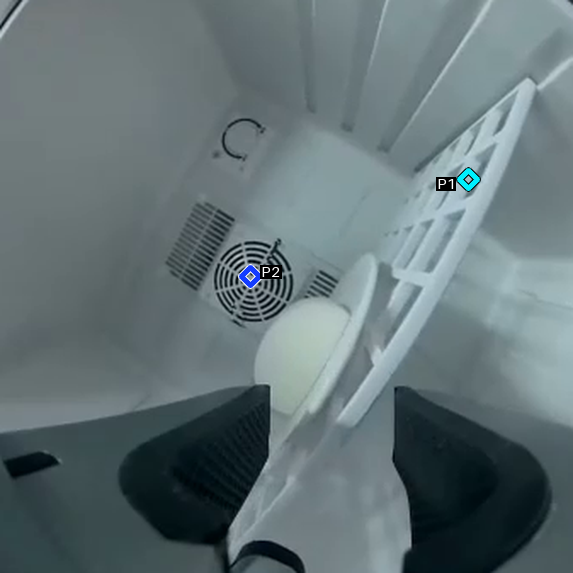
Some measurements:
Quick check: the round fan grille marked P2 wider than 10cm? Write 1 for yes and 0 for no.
0
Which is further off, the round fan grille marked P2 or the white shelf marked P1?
round fan grille
